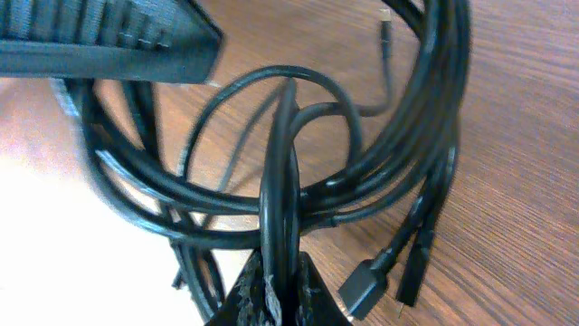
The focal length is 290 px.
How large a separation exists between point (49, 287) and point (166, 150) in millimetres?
172

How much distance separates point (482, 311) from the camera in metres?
0.150

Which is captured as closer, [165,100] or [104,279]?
[104,279]

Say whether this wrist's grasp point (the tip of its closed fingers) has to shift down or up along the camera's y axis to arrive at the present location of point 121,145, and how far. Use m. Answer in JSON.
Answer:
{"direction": "up", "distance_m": 0.040}

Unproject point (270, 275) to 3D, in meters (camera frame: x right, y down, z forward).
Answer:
(-0.004, 0.029, 0.075)

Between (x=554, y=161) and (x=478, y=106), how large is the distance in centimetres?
5.5

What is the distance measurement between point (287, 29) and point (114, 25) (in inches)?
10.89

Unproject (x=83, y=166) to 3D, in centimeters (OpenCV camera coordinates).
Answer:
(-24.9, 0.5, 35.7)

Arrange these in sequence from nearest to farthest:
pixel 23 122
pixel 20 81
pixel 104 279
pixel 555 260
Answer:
pixel 555 260, pixel 104 279, pixel 23 122, pixel 20 81

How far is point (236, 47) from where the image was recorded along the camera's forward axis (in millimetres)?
346

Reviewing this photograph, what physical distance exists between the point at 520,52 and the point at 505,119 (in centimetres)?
5.8

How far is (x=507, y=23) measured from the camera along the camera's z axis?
22.2 cm

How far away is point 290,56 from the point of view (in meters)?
0.301

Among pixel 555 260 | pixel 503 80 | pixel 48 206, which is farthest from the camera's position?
pixel 48 206

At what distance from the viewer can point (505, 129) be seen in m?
0.187

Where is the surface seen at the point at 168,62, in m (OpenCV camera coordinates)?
(-0.035, -0.029, 0.086)

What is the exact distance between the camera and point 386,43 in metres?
0.259

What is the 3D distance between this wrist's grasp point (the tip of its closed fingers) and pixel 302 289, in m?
0.027

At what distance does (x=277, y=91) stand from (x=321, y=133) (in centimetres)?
7.3

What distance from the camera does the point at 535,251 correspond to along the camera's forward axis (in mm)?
153

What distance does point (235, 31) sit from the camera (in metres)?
0.364

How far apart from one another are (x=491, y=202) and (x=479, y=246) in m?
0.028

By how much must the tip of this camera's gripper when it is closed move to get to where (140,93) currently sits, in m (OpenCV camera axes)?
(-0.051, -0.059, 0.008)

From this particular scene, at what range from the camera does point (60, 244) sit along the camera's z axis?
0.307 metres

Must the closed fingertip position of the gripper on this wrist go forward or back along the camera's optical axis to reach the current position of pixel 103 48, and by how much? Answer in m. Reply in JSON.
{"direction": "back", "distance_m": 0.018}

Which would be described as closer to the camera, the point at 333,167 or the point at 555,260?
the point at 555,260

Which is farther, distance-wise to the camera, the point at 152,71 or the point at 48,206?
the point at 48,206
